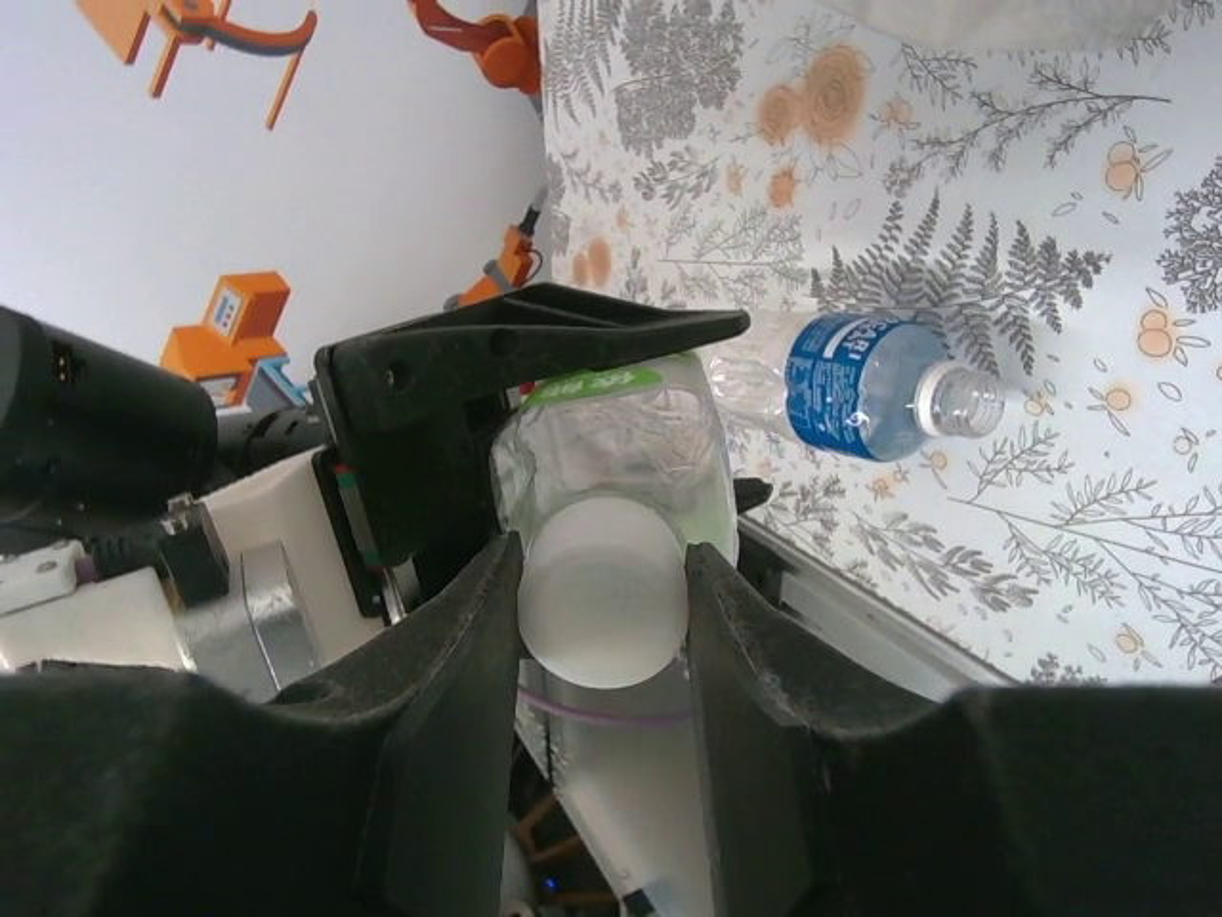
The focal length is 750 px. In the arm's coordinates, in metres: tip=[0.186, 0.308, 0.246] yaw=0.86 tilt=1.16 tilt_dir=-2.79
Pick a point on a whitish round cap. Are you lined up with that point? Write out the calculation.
Whitish round cap: at (604, 589)
Where the gripper would land, going straight down: right of the image
Gap right in the image ≈ 0.012 m, after correcting for the viewing angle (in raw pixels, the point is left of the landing spot)
Gap up in the image ≈ 0.000 m
Image right, in the arm's axes = (cos(yaw), sin(yaw)) = (cos(0.86), sin(0.86)) = (0.652, 0.758)
Image up, in the arm's axes = (-sin(yaw), cos(yaw)) = (-0.758, 0.652)
Move = gap right × image right + gap up × image up = 0.012 × (0.652, 0.758) + 0.000 × (-0.758, 0.652) = (0.008, 0.009) m
New position = tip + move = (0.186, 0.308) + (0.008, 0.009) = (0.194, 0.317) m
Length of the move = √(0.008² + 0.009²) = 0.012 m
Lined up (within 0.02 m)? 0.012 < 0.02, so yes
